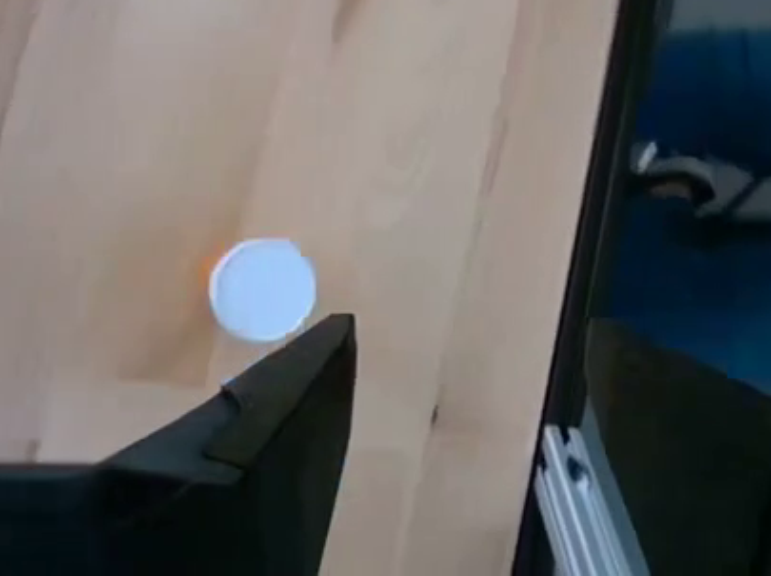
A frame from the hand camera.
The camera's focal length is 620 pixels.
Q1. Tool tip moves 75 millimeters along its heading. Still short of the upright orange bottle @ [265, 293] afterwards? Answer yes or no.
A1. no

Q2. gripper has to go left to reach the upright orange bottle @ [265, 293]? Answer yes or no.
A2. yes

